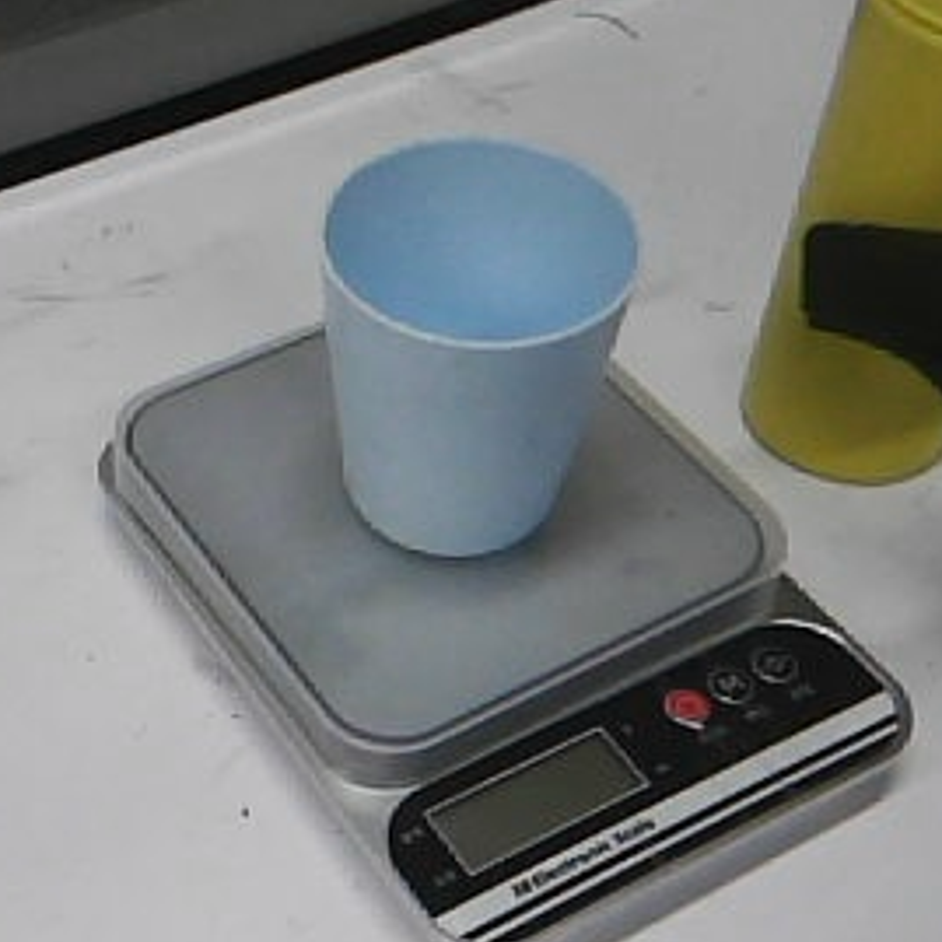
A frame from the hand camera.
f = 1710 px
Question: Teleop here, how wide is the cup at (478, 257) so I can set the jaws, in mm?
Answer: about 65 mm

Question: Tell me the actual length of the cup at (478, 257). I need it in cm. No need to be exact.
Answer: about 10 cm

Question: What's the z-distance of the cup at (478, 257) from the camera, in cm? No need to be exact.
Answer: about 44 cm

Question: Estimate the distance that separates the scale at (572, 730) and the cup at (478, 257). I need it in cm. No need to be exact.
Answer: about 12 cm

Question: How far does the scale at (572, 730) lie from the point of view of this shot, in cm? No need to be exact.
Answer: about 44 cm

